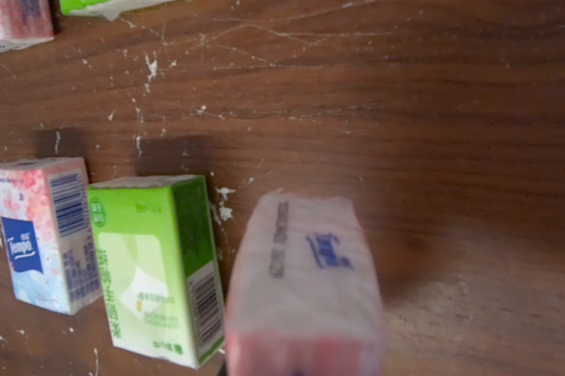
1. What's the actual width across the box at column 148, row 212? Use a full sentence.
A grasp on the box at column 148, row 212 requires a jaw opening of about 5.5 cm.
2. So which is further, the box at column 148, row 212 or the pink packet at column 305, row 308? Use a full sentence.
Between the box at column 148, row 212 and the pink packet at column 305, row 308, the greater distance from the camera belongs to the box.
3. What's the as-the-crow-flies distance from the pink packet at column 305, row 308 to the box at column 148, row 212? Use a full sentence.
The pink packet at column 305, row 308 and the box at column 148, row 212 sit about 11.2 cm from each other.
